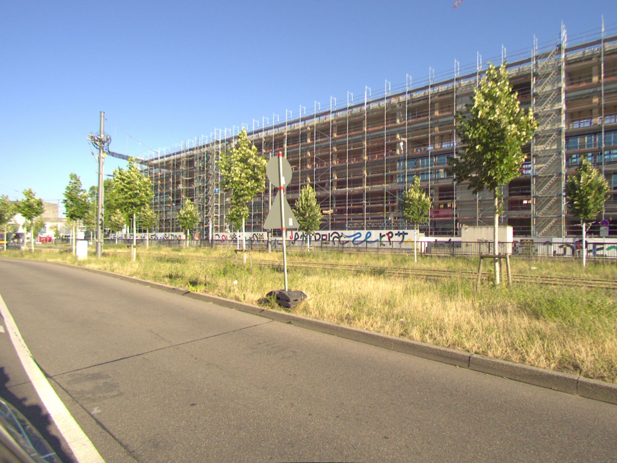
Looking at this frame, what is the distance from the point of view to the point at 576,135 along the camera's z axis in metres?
37.3

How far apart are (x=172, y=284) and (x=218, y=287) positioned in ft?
4.96

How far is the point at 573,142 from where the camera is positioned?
37409 mm

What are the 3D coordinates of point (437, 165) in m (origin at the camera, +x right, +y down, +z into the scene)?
(15.40, -7.60, 45.27)

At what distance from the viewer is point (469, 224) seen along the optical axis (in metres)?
44.2

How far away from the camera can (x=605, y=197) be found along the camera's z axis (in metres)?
20.0

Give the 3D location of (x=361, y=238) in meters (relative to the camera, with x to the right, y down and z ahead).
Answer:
(6.39, 0.79, 45.91)

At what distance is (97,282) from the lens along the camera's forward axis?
12.6m

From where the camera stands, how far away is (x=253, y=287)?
9.71 m

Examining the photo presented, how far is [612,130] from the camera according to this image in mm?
36581

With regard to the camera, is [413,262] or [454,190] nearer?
[413,262]

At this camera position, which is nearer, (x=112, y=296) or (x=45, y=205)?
(x=112, y=296)

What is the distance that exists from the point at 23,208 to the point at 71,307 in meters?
34.3

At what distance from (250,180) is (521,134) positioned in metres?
9.99

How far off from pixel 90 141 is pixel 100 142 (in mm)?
540

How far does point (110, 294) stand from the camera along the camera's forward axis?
31.9 feet

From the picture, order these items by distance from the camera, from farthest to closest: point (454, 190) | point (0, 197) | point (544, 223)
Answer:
point (454, 190) > point (0, 197) > point (544, 223)

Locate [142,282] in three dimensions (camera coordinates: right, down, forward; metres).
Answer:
(-5.02, 1.51, 11.90)

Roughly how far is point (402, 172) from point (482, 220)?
453 inches

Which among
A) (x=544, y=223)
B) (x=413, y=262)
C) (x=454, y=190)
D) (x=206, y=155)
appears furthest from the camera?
(x=206, y=155)

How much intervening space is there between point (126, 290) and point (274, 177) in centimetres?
599

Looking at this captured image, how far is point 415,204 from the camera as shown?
1050 inches

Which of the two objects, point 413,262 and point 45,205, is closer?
point 413,262
